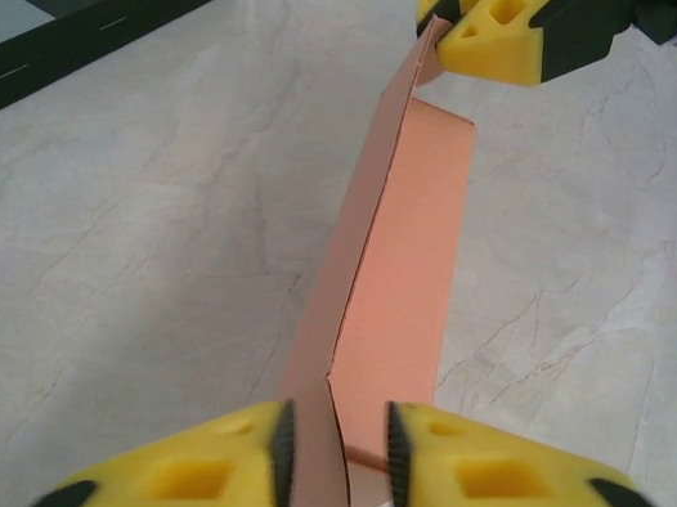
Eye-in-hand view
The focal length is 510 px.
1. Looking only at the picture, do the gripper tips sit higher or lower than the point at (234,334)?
Lower.
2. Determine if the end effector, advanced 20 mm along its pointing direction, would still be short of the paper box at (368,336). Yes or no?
Yes.
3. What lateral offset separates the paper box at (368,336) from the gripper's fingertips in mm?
right 8
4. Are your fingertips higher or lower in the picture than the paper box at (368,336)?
Lower.
